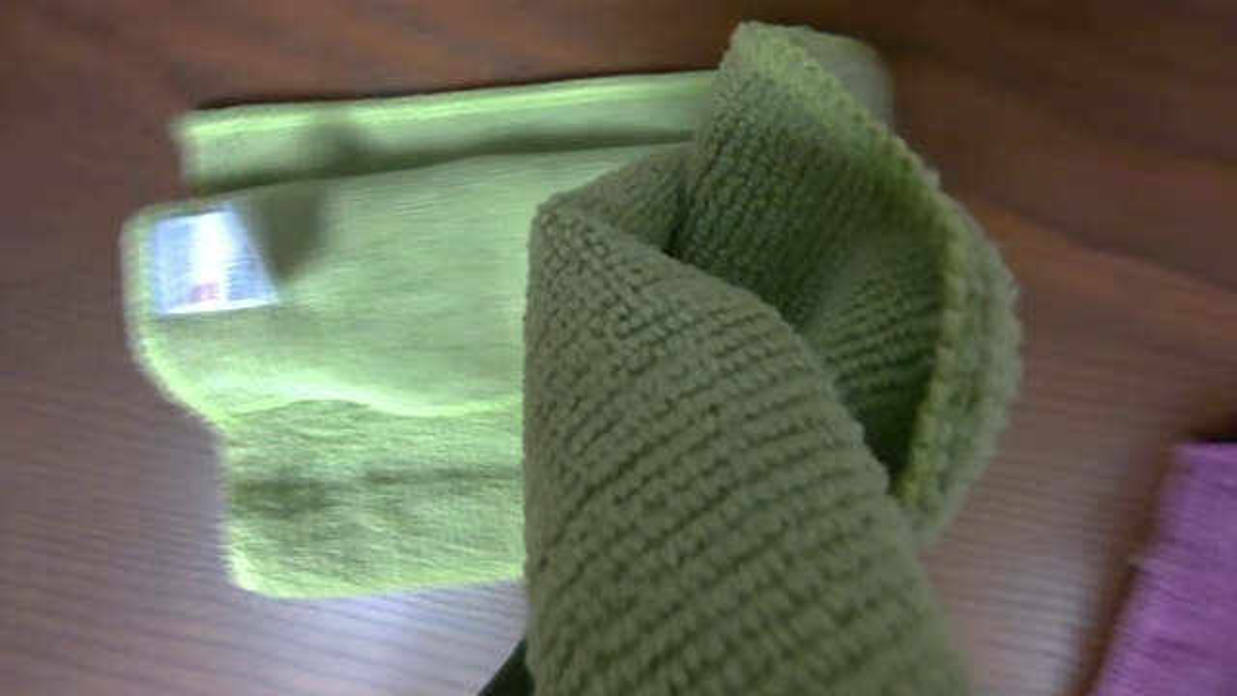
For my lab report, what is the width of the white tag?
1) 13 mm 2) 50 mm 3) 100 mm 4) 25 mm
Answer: 4
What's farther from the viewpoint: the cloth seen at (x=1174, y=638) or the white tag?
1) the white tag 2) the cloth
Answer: 2
